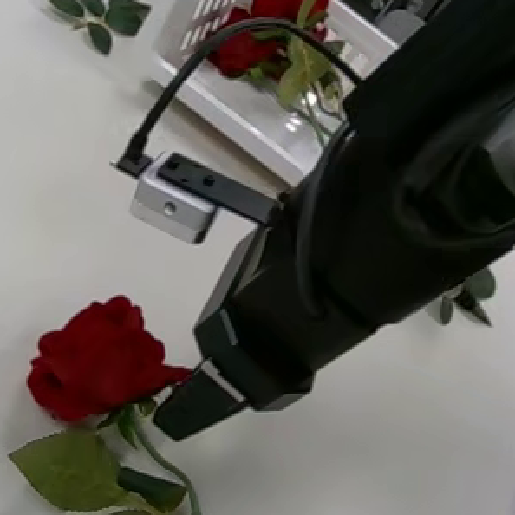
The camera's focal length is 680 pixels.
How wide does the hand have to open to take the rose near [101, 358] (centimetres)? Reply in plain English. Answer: Side to side, the width of the rose near [101, 358] is about 7.6 cm.
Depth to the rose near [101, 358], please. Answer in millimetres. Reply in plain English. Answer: From the lens, the rose near [101, 358] is about 396 mm away.
